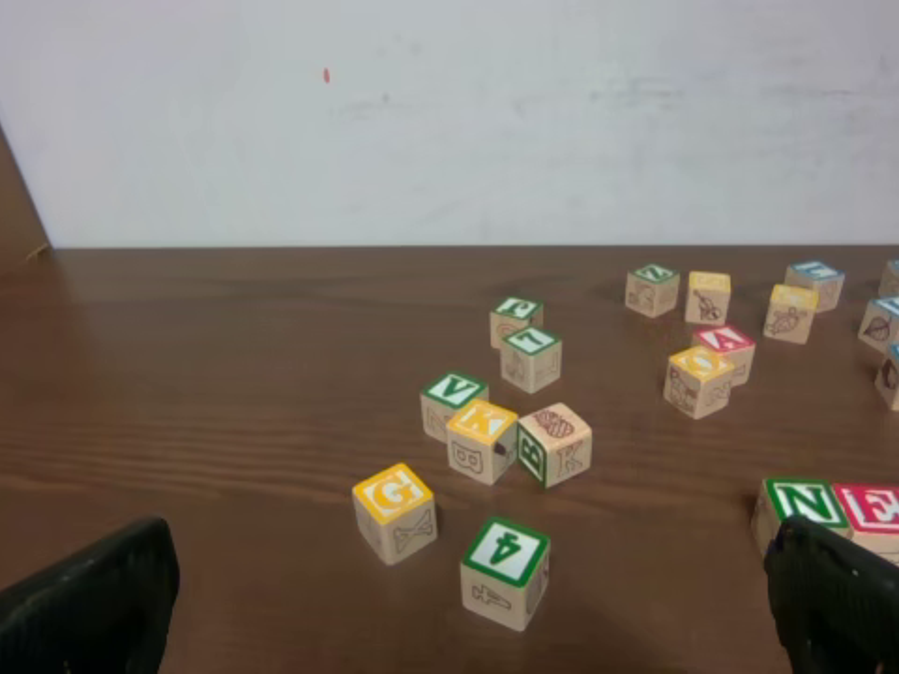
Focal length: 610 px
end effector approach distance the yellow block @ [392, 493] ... 6.2 inches
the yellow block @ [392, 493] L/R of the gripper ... left
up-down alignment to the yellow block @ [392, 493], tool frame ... down 4.9 inches
